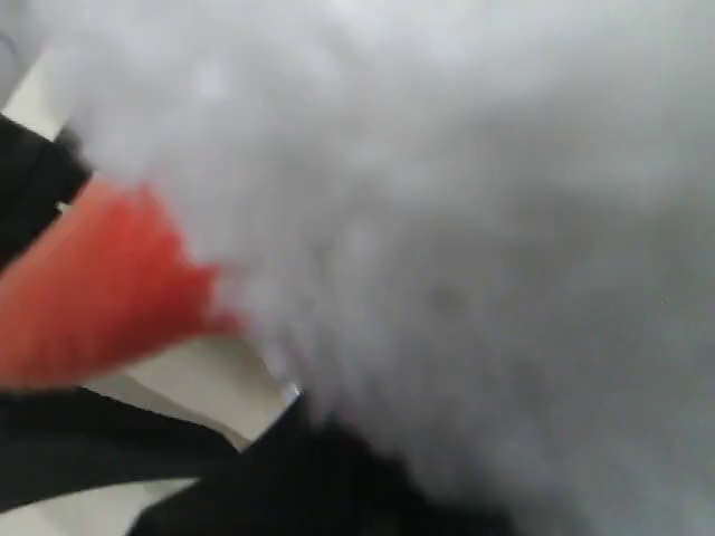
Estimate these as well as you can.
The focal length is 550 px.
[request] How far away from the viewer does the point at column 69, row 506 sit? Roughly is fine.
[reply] About 21 centimeters
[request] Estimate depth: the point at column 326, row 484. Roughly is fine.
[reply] About 6 centimeters
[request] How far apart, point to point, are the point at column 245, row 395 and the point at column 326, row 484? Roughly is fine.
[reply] About 16 centimeters
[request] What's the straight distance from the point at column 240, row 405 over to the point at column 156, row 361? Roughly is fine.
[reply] About 4 centimeters
